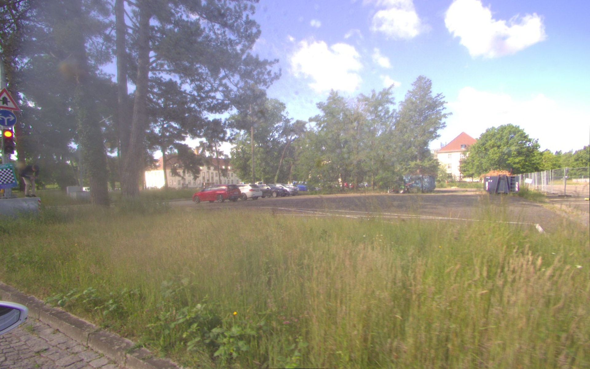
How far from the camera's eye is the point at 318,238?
5.80 m

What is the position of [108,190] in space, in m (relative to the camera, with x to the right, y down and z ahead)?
(-8.75, 0.00, 14.14)

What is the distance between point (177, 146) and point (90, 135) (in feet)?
94.8

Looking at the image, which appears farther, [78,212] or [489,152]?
[489,152]

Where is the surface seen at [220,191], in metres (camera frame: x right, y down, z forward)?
(-5.91, 0.13, 23.85)

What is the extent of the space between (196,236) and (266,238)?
1424 mm

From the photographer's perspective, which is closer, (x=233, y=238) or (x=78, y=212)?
(x=233, y=238)

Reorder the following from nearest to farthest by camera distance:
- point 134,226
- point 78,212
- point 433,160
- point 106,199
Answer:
1. point 134,226
2. point 78,212
3. point 106,199
4. point 433,160

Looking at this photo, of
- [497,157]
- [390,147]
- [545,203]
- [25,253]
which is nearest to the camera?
[25,253]

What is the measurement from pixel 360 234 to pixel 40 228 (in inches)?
352

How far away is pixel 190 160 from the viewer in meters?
43.8

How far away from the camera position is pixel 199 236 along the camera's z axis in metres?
4.81

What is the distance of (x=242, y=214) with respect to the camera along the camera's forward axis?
9.42 m

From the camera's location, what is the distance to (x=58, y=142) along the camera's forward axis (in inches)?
1443

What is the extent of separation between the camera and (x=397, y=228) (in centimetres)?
578

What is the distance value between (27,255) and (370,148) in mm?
27494

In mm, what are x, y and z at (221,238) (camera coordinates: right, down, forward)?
(-1286, 799, 5216)

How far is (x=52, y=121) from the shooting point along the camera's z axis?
33608 millimetres

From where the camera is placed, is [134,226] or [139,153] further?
[139,153]

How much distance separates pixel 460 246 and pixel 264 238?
3.38 m

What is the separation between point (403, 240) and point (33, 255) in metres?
6.36

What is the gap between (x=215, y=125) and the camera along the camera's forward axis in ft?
58.7

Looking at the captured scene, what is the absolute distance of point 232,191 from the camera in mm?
23730
